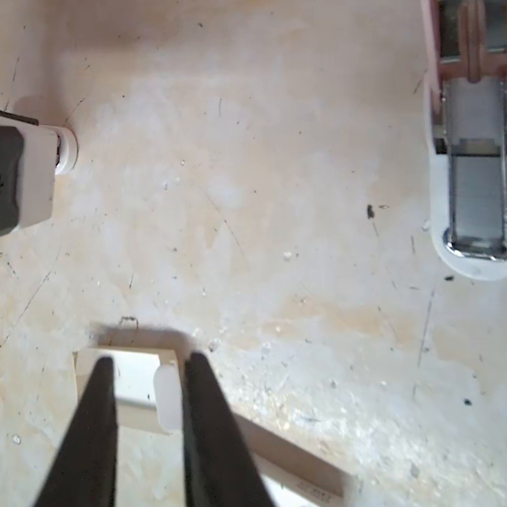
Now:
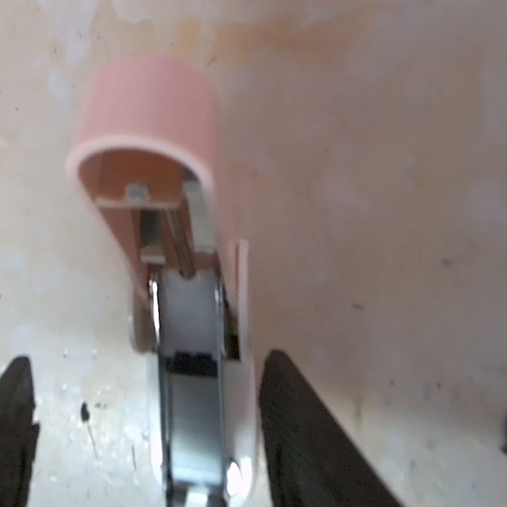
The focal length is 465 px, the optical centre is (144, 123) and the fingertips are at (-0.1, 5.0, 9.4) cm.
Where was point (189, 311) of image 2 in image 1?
[476, 106]
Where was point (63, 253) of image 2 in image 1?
[351, 97]
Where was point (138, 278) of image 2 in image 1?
[435, 76]
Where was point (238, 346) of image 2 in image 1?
out of view
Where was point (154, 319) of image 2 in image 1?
[444, 114]
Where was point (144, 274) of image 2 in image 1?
[439, 77]
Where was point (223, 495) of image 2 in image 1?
[503, 244]
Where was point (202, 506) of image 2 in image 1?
[484, 252]
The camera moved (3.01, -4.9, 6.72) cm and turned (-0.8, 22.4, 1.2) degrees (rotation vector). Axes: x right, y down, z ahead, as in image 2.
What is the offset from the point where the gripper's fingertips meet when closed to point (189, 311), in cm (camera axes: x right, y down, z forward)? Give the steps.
In image 1: (476, 106)
Lens distortion: small
Without the rotation = (476, 106) rotated by (0.8, -22.4, -1.2) degrees = (252, 99)
Parallax in y = 99 − 311 = -212 px
Pixels from centre = 99 − 123 = -24 px
Depth = (focal length × move down − pixels from centre × move ahead) / parallax = (465 × (-4.9) − (-24) × 6.72) / (-212) = (-2278.5 − (-161.28)) / (-212) = -2117.22 / (-212) = 10.0 cm
Right of the camera ≈ 1.0 cm
Down from the camera ≈ 3.8 cm
Offset = (right, down, depth) − fingertips = (1.0, 3.8, 10.0) − (-0.1, 5.0, 9.4) = (1.1, -1.2, 0.6) cm
Between the fingers? maybe
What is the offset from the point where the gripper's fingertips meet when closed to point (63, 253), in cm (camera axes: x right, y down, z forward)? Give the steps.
In image 1: (351, 97)
Lens distortion: small
Without the rotation = (351, 97) rotated by (0.8, -22.4, -1.2) degrees = (156, 91)
Parallax in y = 91 − 253 = -162 px
Pixels from centre = 91 − 123 = -32 px
Depth = (focal length × move down − pixels from centre × move ahead) / parallax = (465 × (-4.9) − (-32) × 6.72) / (-162) = (-2278.5 − (-215.04)) / (-162) = -2063.46 / (-162) = 12.7 cm
Right of the camera ≈ -2.2 cm
Down from the camera ≈ 3.3 cm
Offset = (right, down, depth) − fingertips = (-2.2, 3.3, 12.7) − (-0.1, 5.0, 9.4) = (-2.1, -1.7, 3.3) cm
Between the fingers? no
